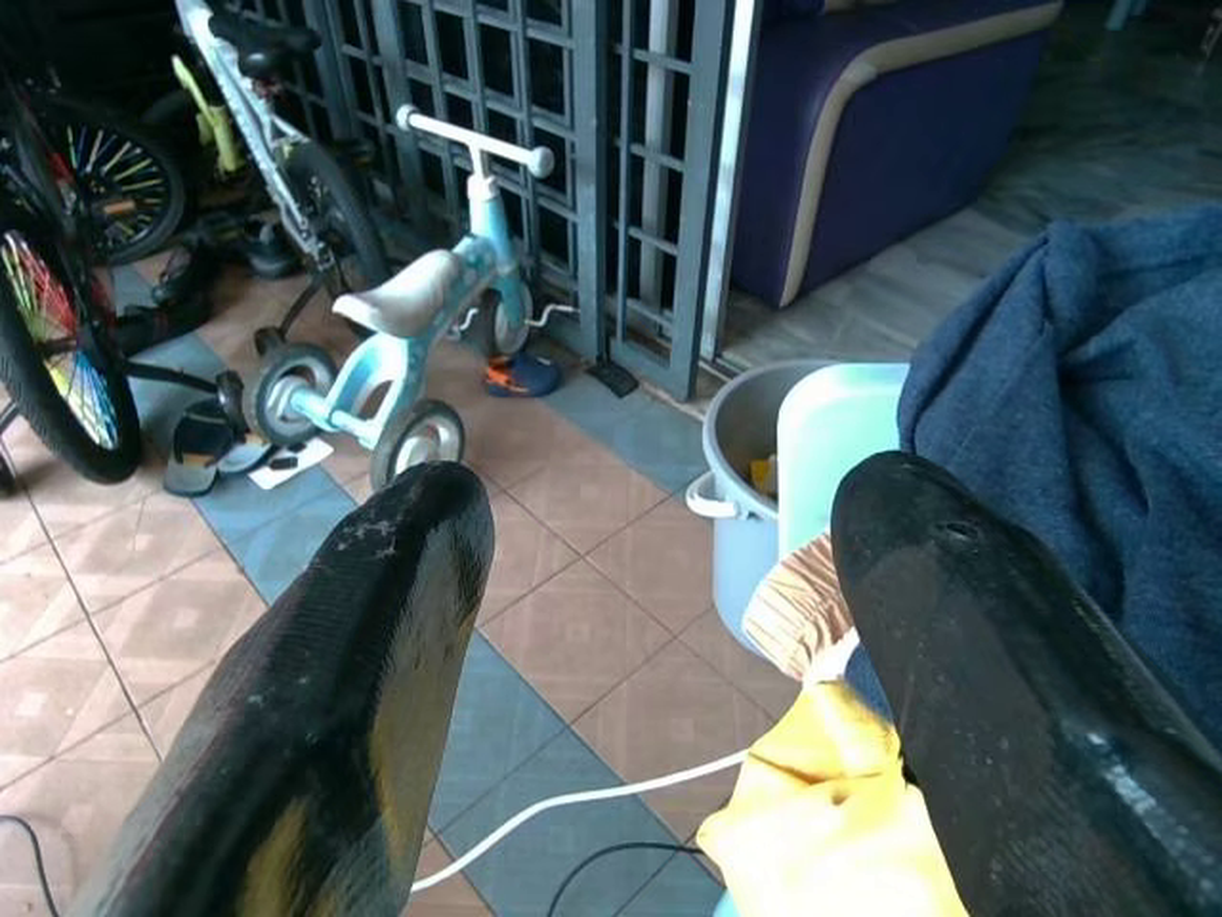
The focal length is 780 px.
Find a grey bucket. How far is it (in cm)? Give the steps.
Location: (739, 421)
Endpoints: (714, 595), (772, 365)
Size in pixels = √((772 − 714)² + (595 − 365)²) = 237 px
Actual size ≈ 30.0 cm
Depth = focal length × actual size / size in pixels = 780 × 30.0 / 237 = 98.7 cm
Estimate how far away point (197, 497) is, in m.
1.155
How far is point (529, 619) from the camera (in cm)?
100.7
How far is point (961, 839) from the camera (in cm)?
7.2
